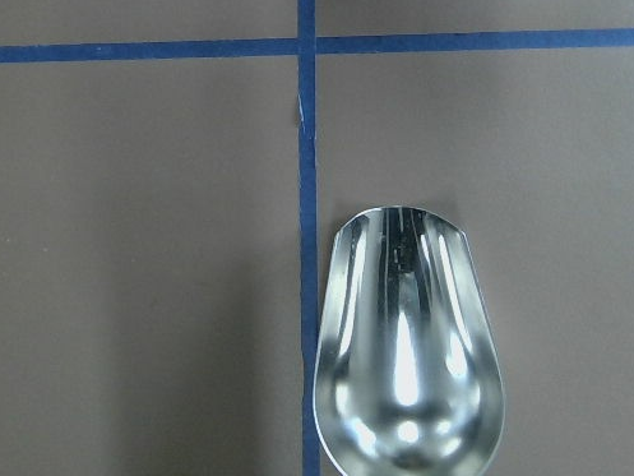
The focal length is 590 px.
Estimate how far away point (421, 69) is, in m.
0.338
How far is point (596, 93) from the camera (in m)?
0.333
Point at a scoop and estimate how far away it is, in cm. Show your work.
Position in the image: (410, 368)
Edges: (318, 341), (493, 341)
Apparent size = 493 - 318 = 175 px
Actual size: about 9.5 cm
Distance from the camera = focal length * actual size / apparent size = 590 * 9.5 / 175 = 32.0 cm
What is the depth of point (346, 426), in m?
0.321
